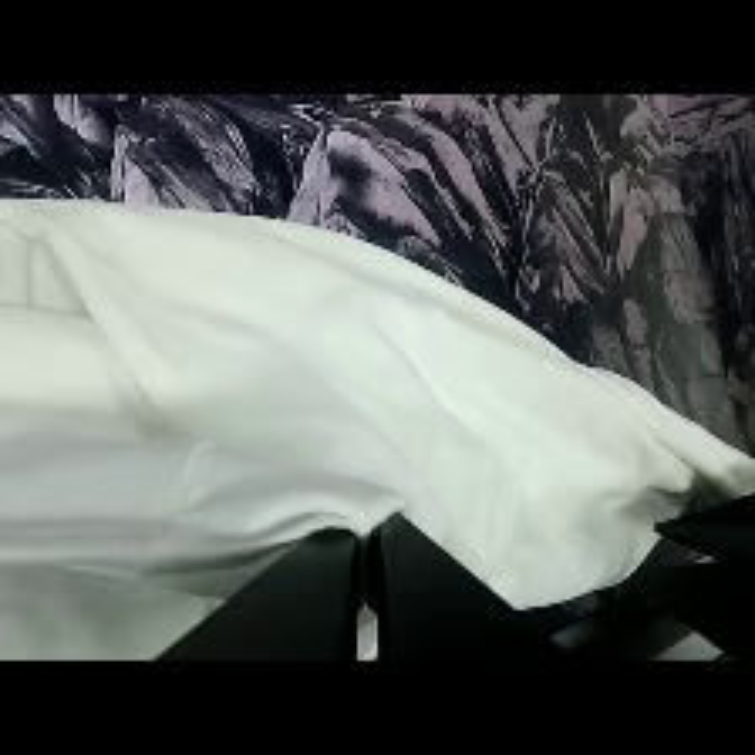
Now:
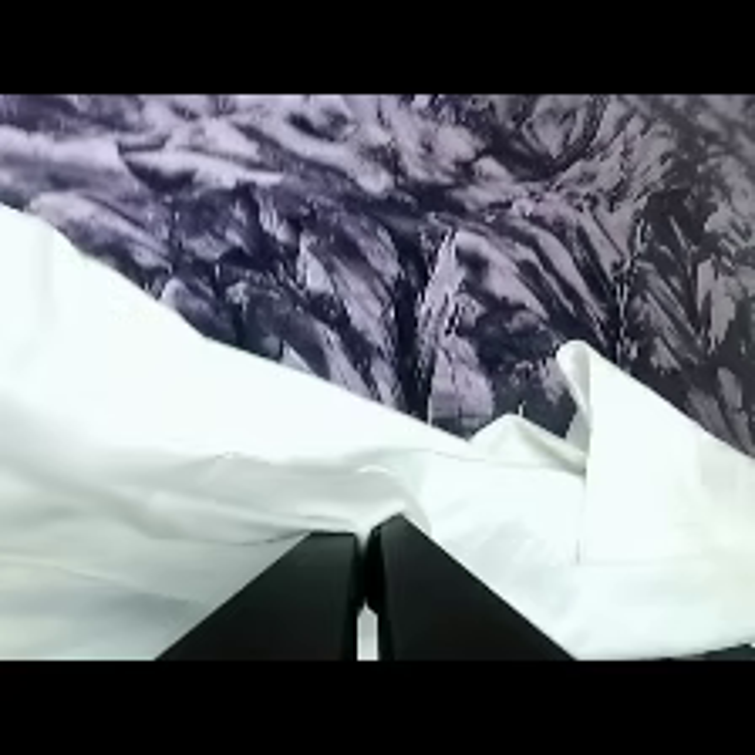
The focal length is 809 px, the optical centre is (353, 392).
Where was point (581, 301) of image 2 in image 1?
[479, 222]
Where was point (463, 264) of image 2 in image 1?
[337, 175]
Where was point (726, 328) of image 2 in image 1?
[635, 251]
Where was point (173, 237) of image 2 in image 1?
out of view
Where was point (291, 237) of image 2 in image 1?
[102, 135]
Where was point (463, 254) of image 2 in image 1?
[338, 161]
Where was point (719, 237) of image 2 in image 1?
[635, 142]
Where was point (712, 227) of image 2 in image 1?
[629, 129]
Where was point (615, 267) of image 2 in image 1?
[520, 178]
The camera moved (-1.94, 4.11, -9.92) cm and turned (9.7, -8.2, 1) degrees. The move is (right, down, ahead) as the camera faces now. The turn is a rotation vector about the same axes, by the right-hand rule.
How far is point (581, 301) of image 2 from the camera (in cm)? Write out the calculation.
Match in image 1: (479, 222)
Lens distortion: small
Corrected for the turn = (479, 222) rotated by (-9.7, 8.2, -1) degrees = (595, 355)
Shift in y = 355 − 301 = 54 px
Pixels from centre = 355 − 392 = -37 px
Depth = (focal length × move down − pixels from centre × move ahead) / shift = (809 × 4.11 − (-37) × (-9.92)) / 54 = (3324.99 − 367.04) / 54 = 2957.95 / 54 = 54.8 cm
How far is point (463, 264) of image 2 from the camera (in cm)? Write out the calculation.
Match in image 1: (337, 175)
Lens distortion: small
Corrected for the turn = (337, 175) rotated by (-9.7, 8.2, -1) degrees = (450, 315)
Shift in y = 315 − 264 = 51 px
Pixels from centre = 315 − 392 = -77 px
Depth = (focal length × move down − pixels from centre × move ahead) / shift = (809 × 4.11 − (-77) × (-9.92)) / 51 = (3324.99 − 763.84) / 51 = 2561.15 / 51 = 50.2 cm
